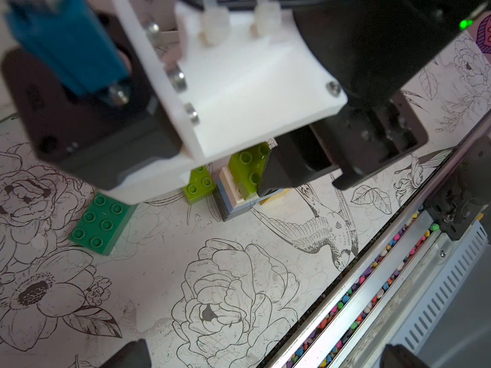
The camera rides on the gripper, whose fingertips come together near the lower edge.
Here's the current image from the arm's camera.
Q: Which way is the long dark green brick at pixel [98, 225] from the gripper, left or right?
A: left
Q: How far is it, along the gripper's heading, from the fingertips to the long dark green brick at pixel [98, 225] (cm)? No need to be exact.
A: 14
